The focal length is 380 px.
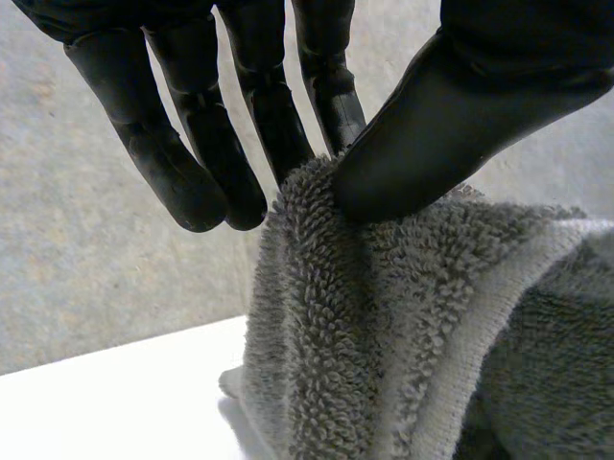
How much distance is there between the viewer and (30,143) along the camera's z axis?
1.779 feet

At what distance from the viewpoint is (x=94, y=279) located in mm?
594

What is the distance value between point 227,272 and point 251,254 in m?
0.05

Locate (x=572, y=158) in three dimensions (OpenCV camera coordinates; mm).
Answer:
(678, -192, 957)

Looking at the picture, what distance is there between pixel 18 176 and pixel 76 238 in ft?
0.38

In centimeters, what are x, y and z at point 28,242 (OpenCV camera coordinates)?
(-41.7, 1.5, 55.7)

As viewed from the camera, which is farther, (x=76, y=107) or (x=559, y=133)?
(x=559, y=133)

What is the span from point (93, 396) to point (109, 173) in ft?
1.06

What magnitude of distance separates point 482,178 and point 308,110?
441mm

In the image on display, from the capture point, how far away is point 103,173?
581 mm

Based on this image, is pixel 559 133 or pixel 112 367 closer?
pixel 112 367

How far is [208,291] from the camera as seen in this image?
2.168ft

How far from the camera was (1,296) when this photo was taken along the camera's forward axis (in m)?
0.55

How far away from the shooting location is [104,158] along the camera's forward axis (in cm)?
57.9

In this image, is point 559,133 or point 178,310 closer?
point 178,310

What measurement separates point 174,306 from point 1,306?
0.798 feet

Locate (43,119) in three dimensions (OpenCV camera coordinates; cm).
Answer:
(-38.6, -16.7, 54.5)

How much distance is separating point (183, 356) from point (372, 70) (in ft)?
2.00

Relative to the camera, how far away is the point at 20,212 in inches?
21.60

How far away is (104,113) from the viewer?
1.885 ft

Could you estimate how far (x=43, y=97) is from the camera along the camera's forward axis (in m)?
0.54
